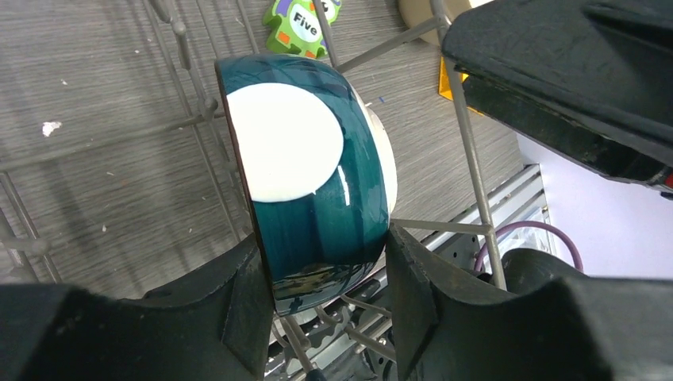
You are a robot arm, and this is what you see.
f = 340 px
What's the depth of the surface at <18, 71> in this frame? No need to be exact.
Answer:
It's about 18 centimeters away.
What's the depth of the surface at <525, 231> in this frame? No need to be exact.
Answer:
It's about 50 centimeters away.
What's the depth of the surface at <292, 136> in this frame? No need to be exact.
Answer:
It's about 11 centimeters away.
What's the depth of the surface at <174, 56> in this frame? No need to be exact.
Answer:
It's about 23 centimeters away.
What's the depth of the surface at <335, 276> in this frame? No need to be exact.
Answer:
It's about 12 centimeters away.
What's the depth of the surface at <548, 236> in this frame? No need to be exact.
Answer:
It's about 55 centimeters away.
